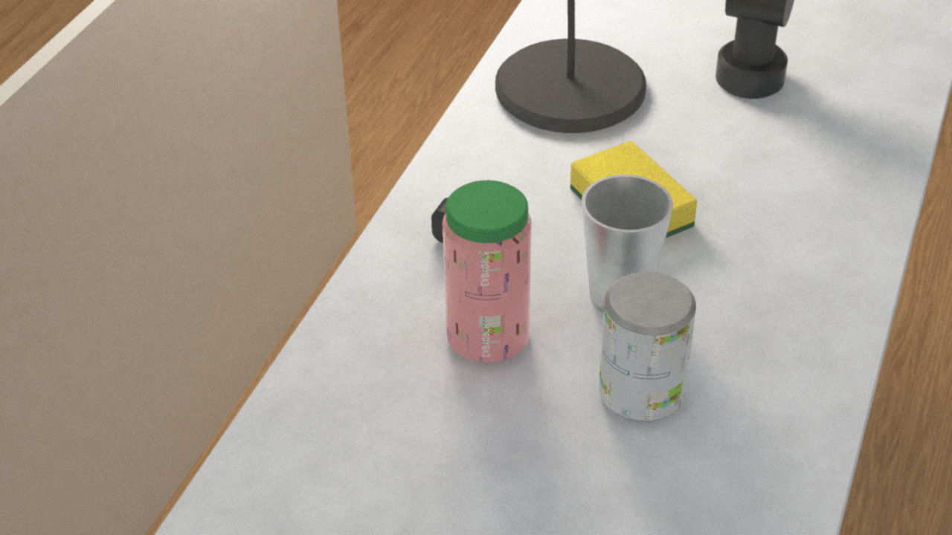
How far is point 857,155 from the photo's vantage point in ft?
4.857

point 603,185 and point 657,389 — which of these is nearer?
point 657,389

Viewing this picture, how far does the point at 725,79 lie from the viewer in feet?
5.103

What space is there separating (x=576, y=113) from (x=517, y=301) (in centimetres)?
35.3

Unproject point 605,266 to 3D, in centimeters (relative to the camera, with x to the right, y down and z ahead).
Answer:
(11.3, -0.1, 126.3)

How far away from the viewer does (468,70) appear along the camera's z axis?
8.831ft

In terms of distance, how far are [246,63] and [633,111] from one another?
1.869 feet

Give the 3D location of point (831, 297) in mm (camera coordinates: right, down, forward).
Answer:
(326, 28, 1322)

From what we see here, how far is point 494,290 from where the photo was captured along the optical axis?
1.201 meters

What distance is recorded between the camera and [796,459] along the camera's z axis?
46.41 inches

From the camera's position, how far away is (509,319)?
4.036ft

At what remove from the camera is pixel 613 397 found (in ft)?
3.949

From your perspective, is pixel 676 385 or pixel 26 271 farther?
pixel 26 271

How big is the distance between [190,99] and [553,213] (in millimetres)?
547

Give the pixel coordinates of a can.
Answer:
[646,345]

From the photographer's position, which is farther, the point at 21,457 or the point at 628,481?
the point at 21,457

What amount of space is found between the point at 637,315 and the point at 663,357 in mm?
41

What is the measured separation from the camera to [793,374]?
1251 millimetres
